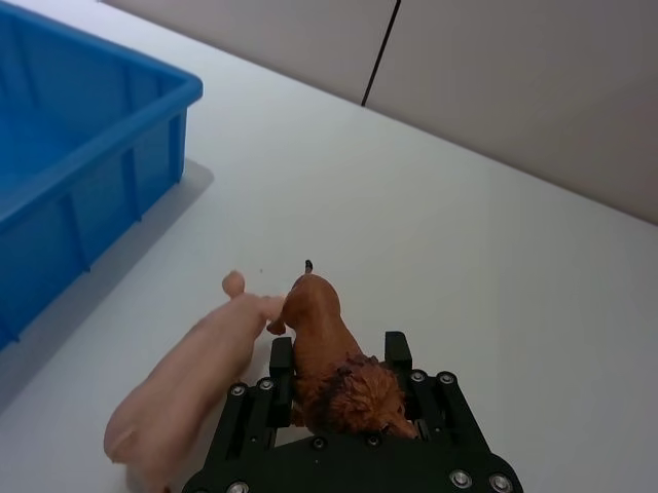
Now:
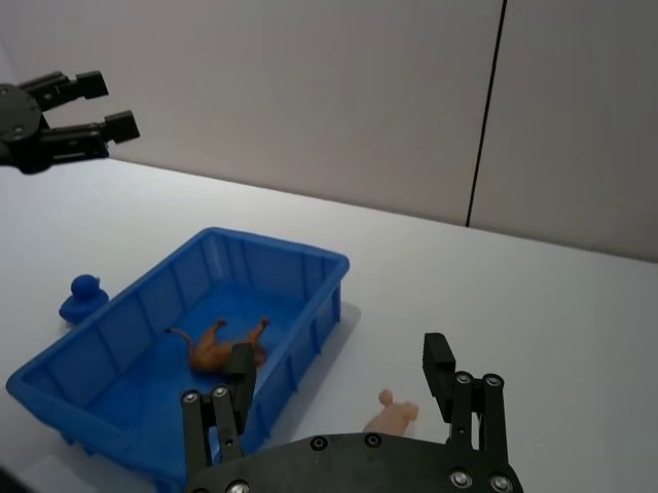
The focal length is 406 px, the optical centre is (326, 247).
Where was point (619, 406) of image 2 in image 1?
[510, 317]
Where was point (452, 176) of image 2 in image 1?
[359, 35]
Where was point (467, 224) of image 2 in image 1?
[363, 103]
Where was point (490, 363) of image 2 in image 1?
[377, 259]
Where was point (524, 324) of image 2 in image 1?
[419, 219]
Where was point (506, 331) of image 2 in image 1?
[398, 225]
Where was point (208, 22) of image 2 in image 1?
out of view
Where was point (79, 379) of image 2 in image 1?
out of view
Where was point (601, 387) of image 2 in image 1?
[494, 297]
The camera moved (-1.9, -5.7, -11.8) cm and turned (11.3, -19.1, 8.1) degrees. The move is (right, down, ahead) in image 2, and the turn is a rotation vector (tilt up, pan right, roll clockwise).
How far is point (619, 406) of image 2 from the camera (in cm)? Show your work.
Same point in image 1: (510, 317)
Lens distortion: small
Corrected for the turn = (510, 317) rotated by (-11.3, 19.1, -8.1) degrees = (749, 387)
Parallax in x = 749 - 619 = 130 px
Pixels from centre = 749 - 326 = 423 px
Depth = (focal length * move right - pixels from centre * move ahead) / parallax = (406 * (-1.9) - 423 * (-11.8)) / 130 = (-771.4 - (-4991.4)) / 130 = 4220 / 130 = 32.5 cm
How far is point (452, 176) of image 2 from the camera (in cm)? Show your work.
Same point in image 1: (359, 35)
Lens distortion: small
Corrected for the turn = (359, 35) rotated by (-11.3, 19.1, -8.1) degrees = (470, 106)
Parallax in y = 106 - 176 = -70 px
Pixels from centre = 106 - 247 = -141 px
Depth = (focal length * move down - pixels from centre * move ahead) / parallax = (406 * (-5.7) - (-141) * (-11.8)) / (-70) = (-2314.2 - 1663.8) / (-70) = -3978 / (-70) = 56.8 cm
